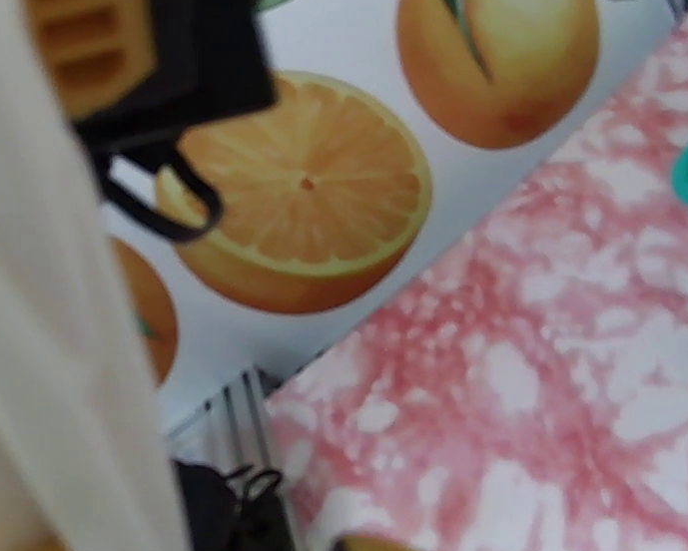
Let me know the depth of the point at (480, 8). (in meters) Roughly 0.69m.
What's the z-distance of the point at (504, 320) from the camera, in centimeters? Roughly 57cm.
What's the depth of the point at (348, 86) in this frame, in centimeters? Roughly 69cm.
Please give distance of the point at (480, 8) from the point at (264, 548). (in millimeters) Roughly 585mm.
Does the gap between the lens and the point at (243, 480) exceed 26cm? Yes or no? Yes.
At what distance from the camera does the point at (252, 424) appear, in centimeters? Roughly 70cm.
